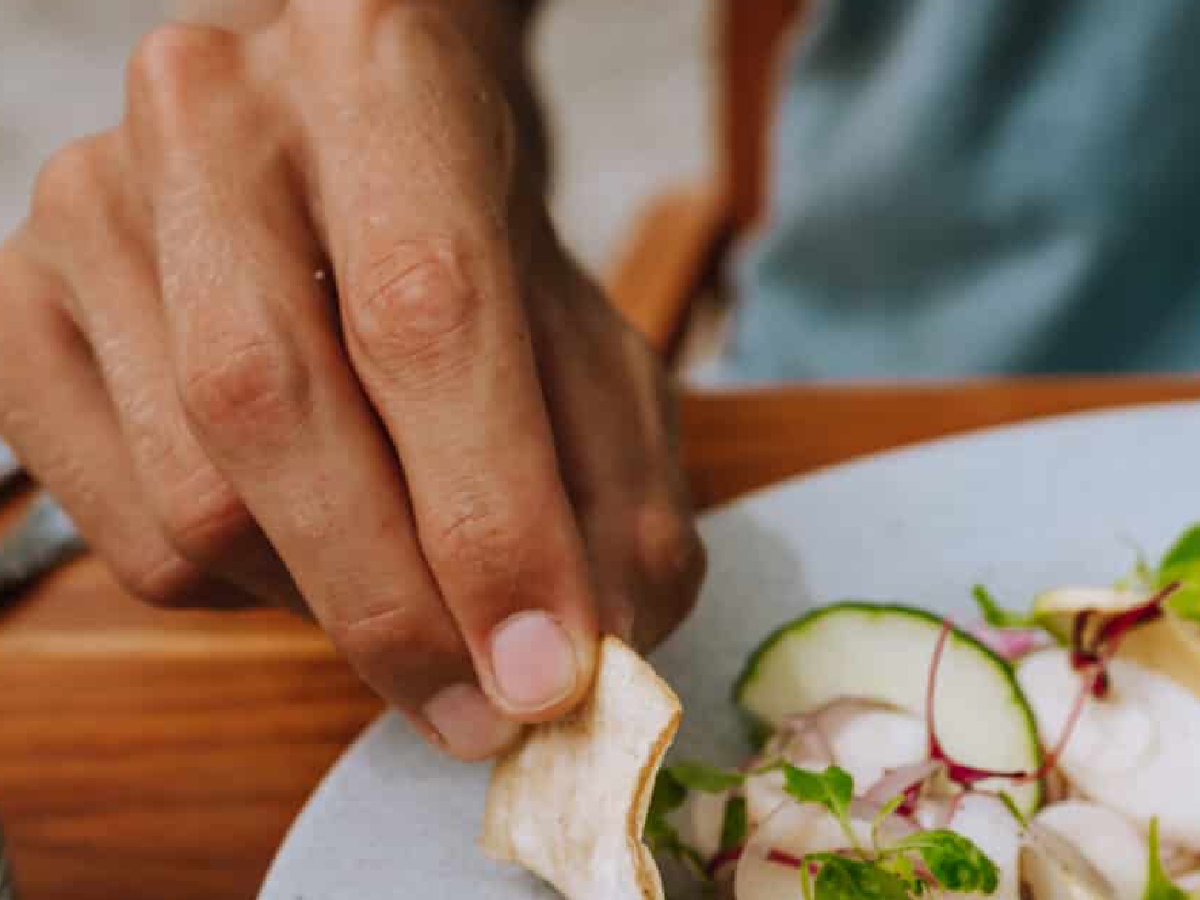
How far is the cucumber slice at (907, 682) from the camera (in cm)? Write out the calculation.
Opposite edges: (737, 688), (1041, 753)
Real size ≈ 4.0 cm
Size in pixels = √((1041 - 737)² + (753 - 688)²) = 311 px
Focal length ≈ 2870 px
Depth = focal length · real size / size in pixels = 2870 · 4.0 / 311 = 36.9 cm
